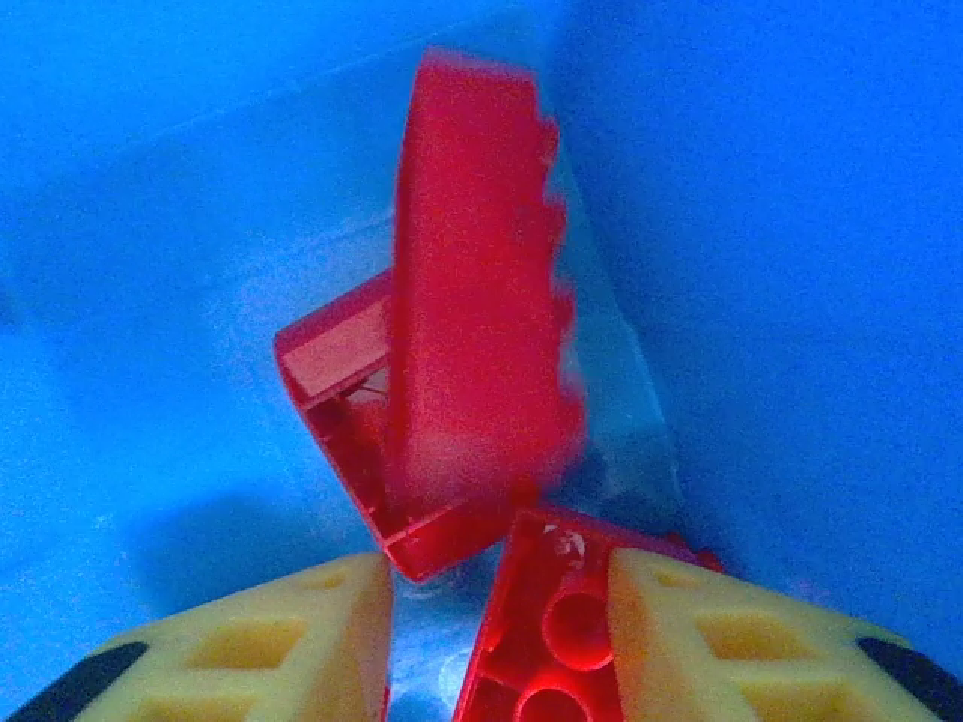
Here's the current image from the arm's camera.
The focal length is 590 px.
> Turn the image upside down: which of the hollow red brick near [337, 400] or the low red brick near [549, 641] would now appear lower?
The hollow red brick.
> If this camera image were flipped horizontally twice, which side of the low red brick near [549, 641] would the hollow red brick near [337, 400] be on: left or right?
Left.
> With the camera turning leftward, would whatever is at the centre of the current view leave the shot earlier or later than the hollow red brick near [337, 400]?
Earlier.
